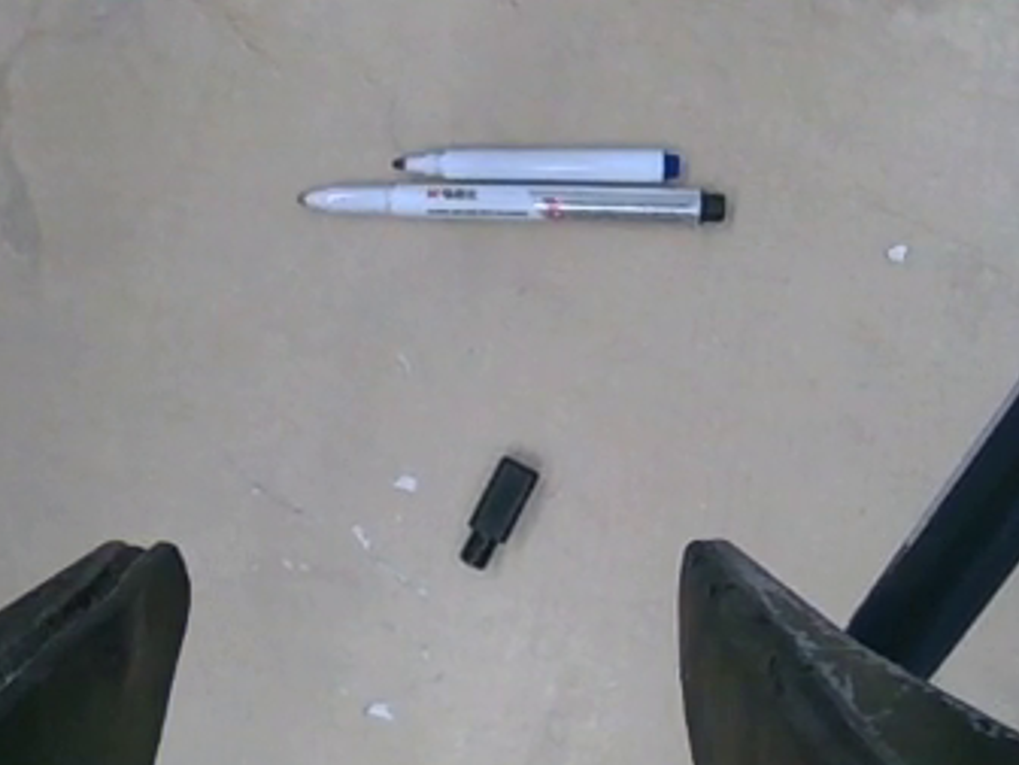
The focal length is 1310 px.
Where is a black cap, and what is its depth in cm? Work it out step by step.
Position in the image: (514, 481)
Edges: (470, 565), (521, 465)
Span in the image = sqrt((521 - 470)**2 + (565 - 465)**2) = 112 px
True span ~ 3.4 cm
Depth = focal length * true span / span in the image = 1310 * 3.4 / 112 = 39.8 cm
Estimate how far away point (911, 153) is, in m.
0.392
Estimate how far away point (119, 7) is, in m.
0.417
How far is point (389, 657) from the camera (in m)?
0.406
